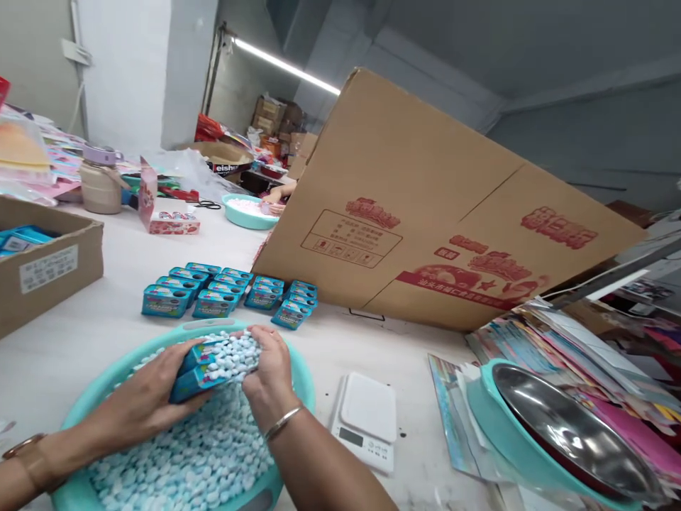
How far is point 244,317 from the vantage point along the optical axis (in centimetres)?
58.6

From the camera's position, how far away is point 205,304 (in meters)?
0.49

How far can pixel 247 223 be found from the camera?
0.98 metres

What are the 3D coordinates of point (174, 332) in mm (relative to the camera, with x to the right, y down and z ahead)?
(-291, 178, 372)

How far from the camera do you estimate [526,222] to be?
603mm

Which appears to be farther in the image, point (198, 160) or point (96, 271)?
point (198, 160)

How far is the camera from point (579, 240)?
674 millimetres

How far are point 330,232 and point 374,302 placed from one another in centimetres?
39.3

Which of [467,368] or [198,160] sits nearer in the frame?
[467,368]

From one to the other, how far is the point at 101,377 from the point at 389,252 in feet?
2.06

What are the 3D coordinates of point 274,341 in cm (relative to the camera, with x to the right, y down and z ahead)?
(-9.7, 16.6, 31.7)

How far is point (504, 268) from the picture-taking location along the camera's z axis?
0.72 m

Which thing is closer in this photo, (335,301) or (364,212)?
(364,212)

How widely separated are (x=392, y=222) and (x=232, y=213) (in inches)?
30.03

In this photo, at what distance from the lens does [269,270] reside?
668 mm

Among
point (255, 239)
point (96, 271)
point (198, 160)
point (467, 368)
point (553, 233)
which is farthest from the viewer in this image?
point (198, 160)

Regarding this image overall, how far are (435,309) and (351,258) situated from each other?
46.4cm

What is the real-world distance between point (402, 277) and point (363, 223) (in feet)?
0.95

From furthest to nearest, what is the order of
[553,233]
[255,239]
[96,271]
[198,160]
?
[198,160]
[255,239]
[553,233]
[96,271]

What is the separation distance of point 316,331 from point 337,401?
215 mm

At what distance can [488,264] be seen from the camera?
0.70m

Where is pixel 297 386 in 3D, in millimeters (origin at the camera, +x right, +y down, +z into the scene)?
(-80, 315, 400)

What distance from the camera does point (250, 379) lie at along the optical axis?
0.956ft
